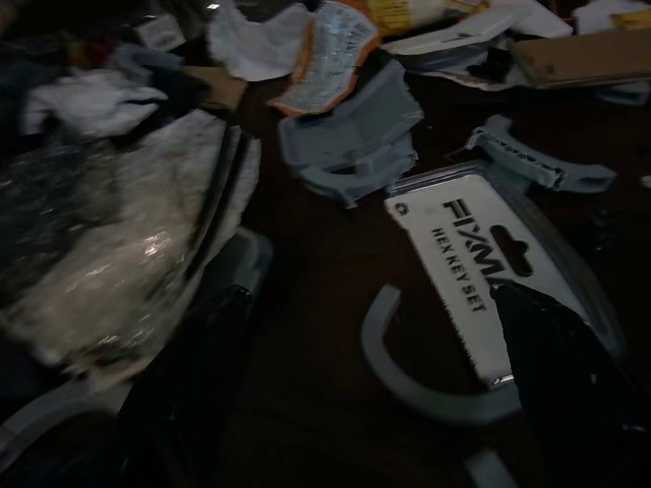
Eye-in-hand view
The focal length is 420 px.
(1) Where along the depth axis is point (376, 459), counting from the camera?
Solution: 134 millimeters
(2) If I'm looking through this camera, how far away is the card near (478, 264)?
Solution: 175 millimeters
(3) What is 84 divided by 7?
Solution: 12
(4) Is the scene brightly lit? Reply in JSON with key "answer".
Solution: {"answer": "no"}
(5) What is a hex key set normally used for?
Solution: Turning hex socket screws
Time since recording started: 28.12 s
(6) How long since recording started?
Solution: 28.12 s
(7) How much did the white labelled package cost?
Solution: The photo can't tell me what the package cost.
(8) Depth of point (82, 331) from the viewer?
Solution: 144 millimeters
